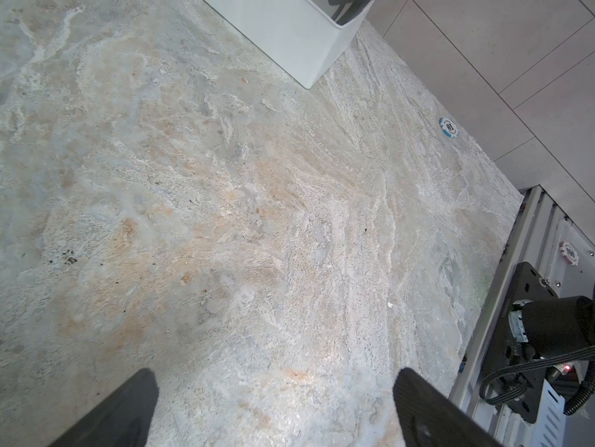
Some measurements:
The camera's distance to pixel (327, 60) is greater than its distance to pixel (130, 129) by 10.0 centimeters.
The depth at pixel (406, 216) is 33.9 centimeters.
Pixel (148, 42) and pixel (374, 67) differ in depth, and the closer of them is pixel (148, 42).
From the viewpoint of this photo, pixel (444, 402) is 7.5 centimeters away.
The camera is separated from pixel (114, 37) by 25.6 centimeters.
A string stretched from pixel (406, 216) to pixel (130, 129) would measure 32.7 centimeters.
A string stretched from pixel (114, 37) to pixel (148, 42) would measure 3.1 centimeters.
